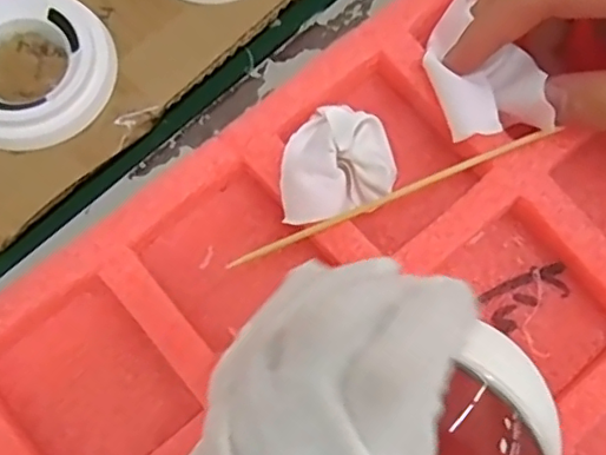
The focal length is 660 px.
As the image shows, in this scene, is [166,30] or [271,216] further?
[166,30]

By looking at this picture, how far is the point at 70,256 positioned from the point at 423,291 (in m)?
0.13

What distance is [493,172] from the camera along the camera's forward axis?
0.829 ft

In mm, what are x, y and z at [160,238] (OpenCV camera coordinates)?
(-55, 5, 258)

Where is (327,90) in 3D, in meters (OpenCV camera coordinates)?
(0.010, -0.053, 0.265)

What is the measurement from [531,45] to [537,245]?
7.9 centimetres

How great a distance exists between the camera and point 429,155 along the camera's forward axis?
270 millimetres

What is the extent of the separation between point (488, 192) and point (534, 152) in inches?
0.95

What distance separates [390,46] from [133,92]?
0.11 metres

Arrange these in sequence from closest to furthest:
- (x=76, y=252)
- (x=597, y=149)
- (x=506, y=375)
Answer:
(x=506, y=375) → (x=76, y=252) → (x=597, y=149)

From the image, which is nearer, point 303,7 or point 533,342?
point 533,342

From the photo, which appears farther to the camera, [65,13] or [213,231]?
[65,13]

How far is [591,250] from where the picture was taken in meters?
0.24

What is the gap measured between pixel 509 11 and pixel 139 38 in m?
0.15

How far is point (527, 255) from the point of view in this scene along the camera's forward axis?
25.7cm

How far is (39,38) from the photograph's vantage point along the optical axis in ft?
0.98

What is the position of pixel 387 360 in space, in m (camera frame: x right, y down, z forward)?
(0.020, 0.032, 0.157)

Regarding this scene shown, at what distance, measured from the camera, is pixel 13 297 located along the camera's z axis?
0.23 meters

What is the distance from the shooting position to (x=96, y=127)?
0.933 feet

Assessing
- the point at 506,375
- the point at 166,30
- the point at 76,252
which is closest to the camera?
the point at 506,375

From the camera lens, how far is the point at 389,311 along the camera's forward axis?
6.91 inches

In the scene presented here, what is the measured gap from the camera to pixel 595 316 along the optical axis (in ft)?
0.81
